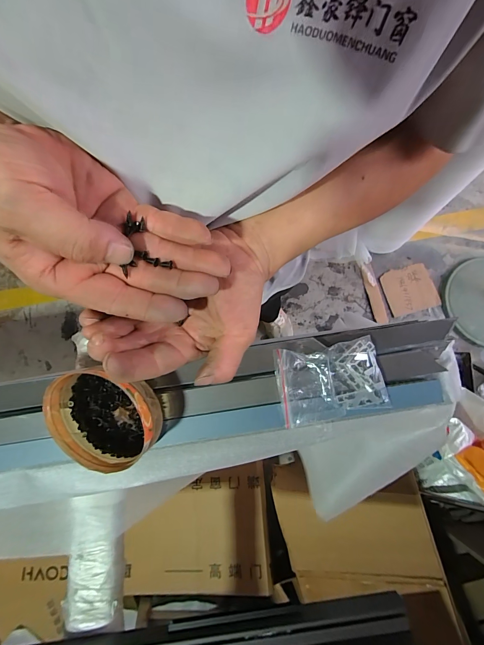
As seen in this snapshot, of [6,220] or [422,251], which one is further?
[422,251]

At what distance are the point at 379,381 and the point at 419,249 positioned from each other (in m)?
1.406

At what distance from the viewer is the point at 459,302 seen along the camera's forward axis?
4.728ft

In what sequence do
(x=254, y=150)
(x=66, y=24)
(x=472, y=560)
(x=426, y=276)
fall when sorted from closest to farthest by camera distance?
(x=66, y=24) → (x=254, y=150) → (x=472, y=560) → (x=426, y=276)

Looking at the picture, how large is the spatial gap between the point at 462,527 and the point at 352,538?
1.607ft

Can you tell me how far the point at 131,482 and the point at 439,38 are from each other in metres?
0.482

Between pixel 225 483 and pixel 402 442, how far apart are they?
790 mm

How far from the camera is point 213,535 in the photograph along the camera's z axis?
1054 mm

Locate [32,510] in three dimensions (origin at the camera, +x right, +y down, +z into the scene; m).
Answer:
(-0.328, 0.294, 0.476)

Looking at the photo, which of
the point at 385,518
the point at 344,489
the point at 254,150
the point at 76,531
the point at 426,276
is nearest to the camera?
the point at 254,150

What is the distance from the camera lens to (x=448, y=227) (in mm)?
1508

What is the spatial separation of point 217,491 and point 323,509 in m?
0.634

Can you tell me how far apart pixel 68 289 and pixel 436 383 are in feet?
1.372

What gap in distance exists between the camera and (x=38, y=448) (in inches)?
15.28

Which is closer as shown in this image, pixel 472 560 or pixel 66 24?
pixel 66 24

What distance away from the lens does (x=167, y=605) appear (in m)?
1.038

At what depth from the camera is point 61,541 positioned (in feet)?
1.490

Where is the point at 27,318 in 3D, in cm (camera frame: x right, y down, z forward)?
(-100.1, -1.7, 142.5)

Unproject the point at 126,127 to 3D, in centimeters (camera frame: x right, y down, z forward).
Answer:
(-7.2, -12.1, 19.0)

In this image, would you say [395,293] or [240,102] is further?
[395,293]

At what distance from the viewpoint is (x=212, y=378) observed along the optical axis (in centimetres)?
22.0

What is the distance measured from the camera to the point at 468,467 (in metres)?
0.772

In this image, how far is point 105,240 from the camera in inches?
7.03
